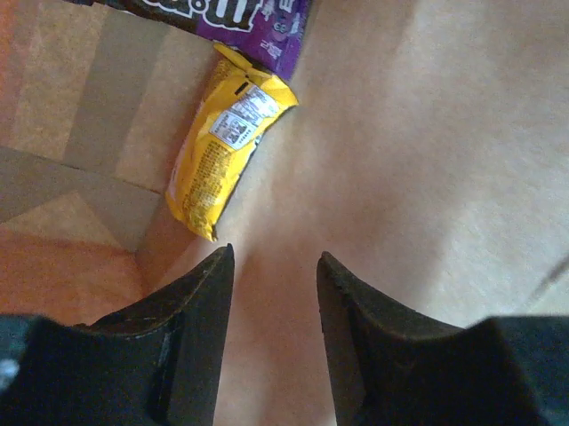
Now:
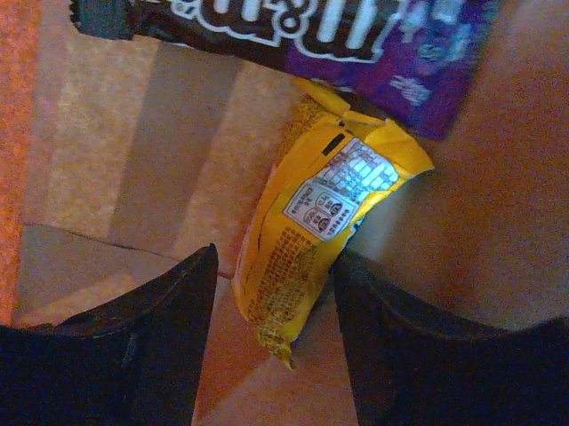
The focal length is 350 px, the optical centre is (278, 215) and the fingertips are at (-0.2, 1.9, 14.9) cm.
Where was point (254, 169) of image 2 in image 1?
[177, 107]
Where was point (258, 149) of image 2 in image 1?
[180, 91]
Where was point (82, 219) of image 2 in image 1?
[42, 144]
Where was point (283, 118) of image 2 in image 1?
[196, 69]
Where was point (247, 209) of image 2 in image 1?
[173, 137]
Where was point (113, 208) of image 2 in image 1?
[68, 135]
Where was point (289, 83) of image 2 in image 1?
[201, 44]
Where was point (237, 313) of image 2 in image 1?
[170, 216]
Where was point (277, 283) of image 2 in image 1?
[205, 178]
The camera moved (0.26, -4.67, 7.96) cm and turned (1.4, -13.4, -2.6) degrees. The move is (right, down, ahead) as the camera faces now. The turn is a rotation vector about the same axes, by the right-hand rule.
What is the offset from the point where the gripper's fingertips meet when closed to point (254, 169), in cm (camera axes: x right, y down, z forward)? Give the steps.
In image 1: (177, 107)
Lens distortion: small
With the camera's turn undone = (177, 107) rotated by (-1.4, 13.4, 2.6) degrees = (266, 118)
Disparity in y = 118 - 169 = -51 px
Pixels from centre = 118 - 215 = -97 px
Depth = (focal length * move down - pixels from centre * move ahead) / disparity = (350 * (-4.67) - (-97) * 7.96) / (-51) = (-1634.5 - (-772.12)) / (-51) = -862.38 / (-51) = 16.9 cm
Right of the camera = (x - centre x) * depth / focal length = (254 - 278) * 16.9 / 350 = -1.2 cm
Down from the camera = (y - centre y) * depth / focal length = (169 - 215) * 16.9 / 350 = -2.2 cm
Offset = (right, down, depth) - fingertips = (-1.2, -2.2, 16.9) - (-0.2, 1.9, 14.9) = (-1.0, -4.1, 2.0) cm
Between the fingers? no
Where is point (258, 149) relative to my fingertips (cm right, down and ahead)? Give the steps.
In image 1: (180, 91)
Lens distortion: small
With the camera's turn undone = (180, 91) rotated by (-1.4, 13.4, 2.6) degrees = (270, 102)
Disparity in y = 102 - 149 = -47 px
Pixels from centre = 102 - 215 = -113 px
Depth = (focal length * move down - pixels from centre * move ahead) / disparity = (350 * (-4.67) - (-113) * 7.96) / (-47) = (-1634.5 - (-899.48)) / (-47) = -735.02 / (-47) = 15.6 cm
Right of the camera = (x - centre x) * depth / focal length = (258 - 278) * 15.6 / 350 = -0.9 cm
Down from the camera = (y - centre y) * depth / focal length = (149 - 215) * 15.6 / 350 = -2.9 cm
Offset = (right, down, depth) - fingertips = (-0.9, -2.9, 15.6) - (-0.2, 1.9, 14.9) = (-0.7, -4.8, 0.7) cm
Between the fingers? no
